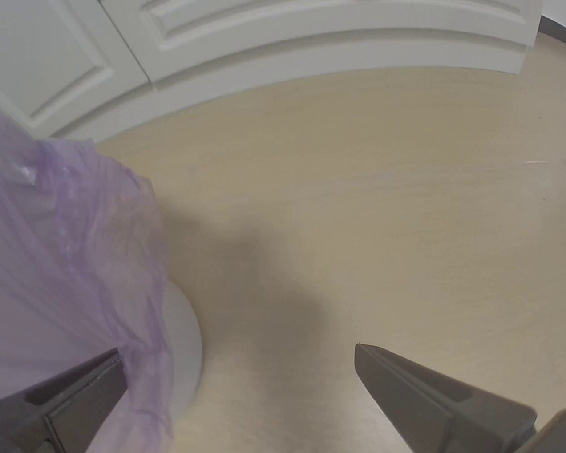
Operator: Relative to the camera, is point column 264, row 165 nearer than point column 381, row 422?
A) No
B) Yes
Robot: A
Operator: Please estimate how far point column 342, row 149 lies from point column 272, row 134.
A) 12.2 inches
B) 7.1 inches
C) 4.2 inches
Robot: C
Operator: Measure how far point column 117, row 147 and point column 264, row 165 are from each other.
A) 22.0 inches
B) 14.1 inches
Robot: B
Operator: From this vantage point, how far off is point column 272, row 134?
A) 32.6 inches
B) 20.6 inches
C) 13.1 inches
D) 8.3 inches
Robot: C
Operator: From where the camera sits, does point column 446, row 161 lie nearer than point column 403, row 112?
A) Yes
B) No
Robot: A
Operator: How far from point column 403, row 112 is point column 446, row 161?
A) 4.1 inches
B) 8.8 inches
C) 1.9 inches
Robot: A
